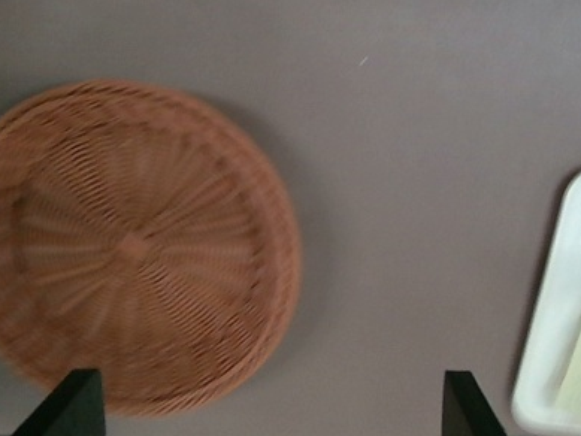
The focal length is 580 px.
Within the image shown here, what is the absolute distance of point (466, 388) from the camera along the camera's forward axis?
133 millimetres

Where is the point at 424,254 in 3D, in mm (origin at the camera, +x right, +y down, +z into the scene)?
(124, 33, 529)

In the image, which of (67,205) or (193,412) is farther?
(193,412)

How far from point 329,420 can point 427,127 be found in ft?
0.999

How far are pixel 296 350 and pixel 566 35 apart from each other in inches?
14.68

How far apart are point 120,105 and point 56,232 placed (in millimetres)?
142

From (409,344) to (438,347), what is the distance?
0.091 ft

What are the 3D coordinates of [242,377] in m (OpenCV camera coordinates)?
(-0.041, 0.136, 0.507)

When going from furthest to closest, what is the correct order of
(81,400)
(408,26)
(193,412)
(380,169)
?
(193,412) → (380,169) → (408,26) → (81,400)

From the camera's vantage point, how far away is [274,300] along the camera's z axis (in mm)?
489

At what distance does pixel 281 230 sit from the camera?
0.468 metres

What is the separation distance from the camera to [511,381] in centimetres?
56.2

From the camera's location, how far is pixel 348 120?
0.498 meters

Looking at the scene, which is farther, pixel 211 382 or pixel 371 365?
pixel 371 365

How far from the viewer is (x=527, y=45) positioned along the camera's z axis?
0.472 m

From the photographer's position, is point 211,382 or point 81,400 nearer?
point 81,400

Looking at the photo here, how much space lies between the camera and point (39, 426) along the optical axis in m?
0.124

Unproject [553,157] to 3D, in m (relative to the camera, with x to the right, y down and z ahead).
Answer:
(0.232, -0.053, 0.497)

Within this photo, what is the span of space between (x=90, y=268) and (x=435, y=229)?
315 millimetres

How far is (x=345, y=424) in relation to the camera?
0.585m

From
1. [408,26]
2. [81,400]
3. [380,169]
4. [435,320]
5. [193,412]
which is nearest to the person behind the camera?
[81,400]

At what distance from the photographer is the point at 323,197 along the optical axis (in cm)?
51.9

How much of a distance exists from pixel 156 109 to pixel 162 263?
0.145 meters
